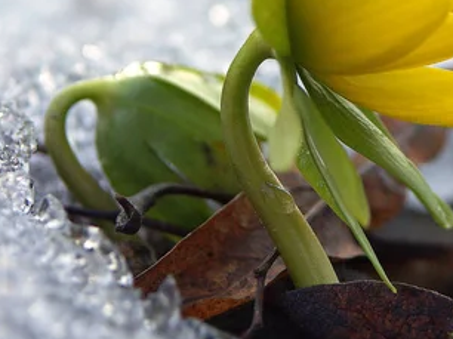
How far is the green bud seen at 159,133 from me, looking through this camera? 15.0 centimeters, roughly.
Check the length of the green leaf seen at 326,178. Around 1.9 centimeters long.
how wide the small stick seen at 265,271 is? About 0.1 centimeters across.
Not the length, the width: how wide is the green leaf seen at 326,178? Close to 0.4 centimeters.
